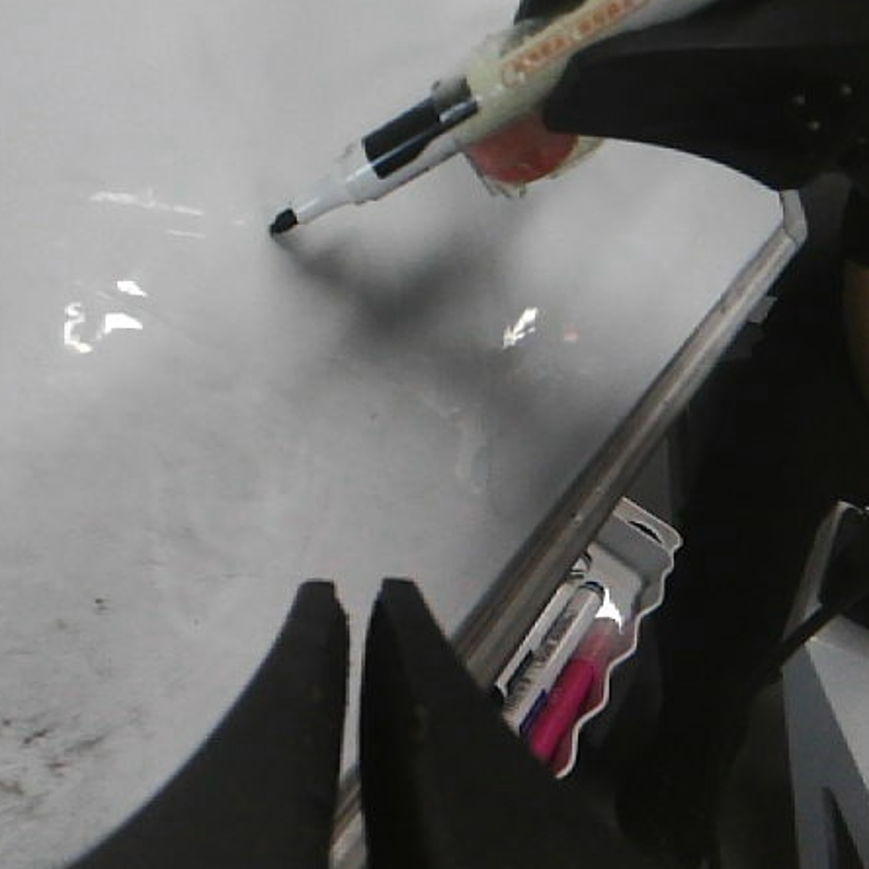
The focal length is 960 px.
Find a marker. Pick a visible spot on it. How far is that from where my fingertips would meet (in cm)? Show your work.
Where the fingertips would meet: at (359, 649), depth ≈ 11.6 cm
Marker: at (514, 69), depth ≈ 21.3 cm
Forward = object depth − fingertip depth = 21.3 − 11.6 = 9.7 cm
Right of the fingertips ≈ 3.4 cm
Down from the fingertips ≈ -10.1 cm
Distance = √(forward² + right² + down²) = √(9.7² + 3.4² + (-10.1)²) = 14.4 cm
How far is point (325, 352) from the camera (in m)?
0.258
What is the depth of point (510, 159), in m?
0.230
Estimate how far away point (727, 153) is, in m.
0.231
